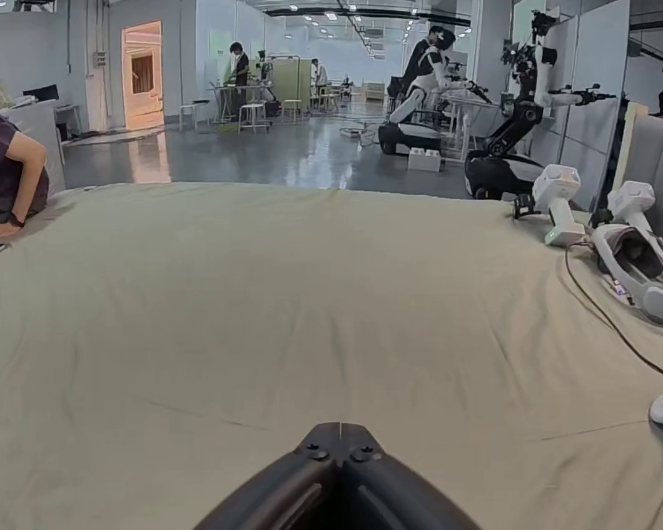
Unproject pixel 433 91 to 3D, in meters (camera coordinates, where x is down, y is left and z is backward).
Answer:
(-1.901, -1.094, -3.484)

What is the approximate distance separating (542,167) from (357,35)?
203.39 inches

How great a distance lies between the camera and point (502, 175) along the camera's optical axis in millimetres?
2264

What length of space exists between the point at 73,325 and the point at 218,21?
7479 mm

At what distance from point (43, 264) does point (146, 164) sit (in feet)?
11.965

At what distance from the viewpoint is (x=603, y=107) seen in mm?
1975

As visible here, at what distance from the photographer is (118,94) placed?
589.7 centimetres

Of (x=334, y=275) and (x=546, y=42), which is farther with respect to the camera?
(x=546, y=42)

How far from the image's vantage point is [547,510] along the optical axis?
0.718ft

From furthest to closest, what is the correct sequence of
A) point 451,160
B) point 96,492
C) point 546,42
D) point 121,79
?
point 121,79 → point 451,160 → point 546,42 → point 96,492

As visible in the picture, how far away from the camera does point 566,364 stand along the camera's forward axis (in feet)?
1.239

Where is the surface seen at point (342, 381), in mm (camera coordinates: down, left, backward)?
(124, -11, -364)

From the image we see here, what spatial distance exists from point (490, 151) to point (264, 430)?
2.631 metres

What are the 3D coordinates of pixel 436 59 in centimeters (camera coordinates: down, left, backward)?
(-220.8, -110.5, -328.1)

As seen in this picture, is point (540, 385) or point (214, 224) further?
point (214, 224)

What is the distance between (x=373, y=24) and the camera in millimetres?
5688

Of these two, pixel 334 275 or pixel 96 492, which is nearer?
pixel 96 492

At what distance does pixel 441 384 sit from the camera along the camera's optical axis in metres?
0.360

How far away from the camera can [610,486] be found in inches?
8.79

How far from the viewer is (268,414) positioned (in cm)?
32.1

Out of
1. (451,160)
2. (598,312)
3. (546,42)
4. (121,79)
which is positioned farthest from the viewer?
(121,79)

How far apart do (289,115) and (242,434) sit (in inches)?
259.97

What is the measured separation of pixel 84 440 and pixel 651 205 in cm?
116.3
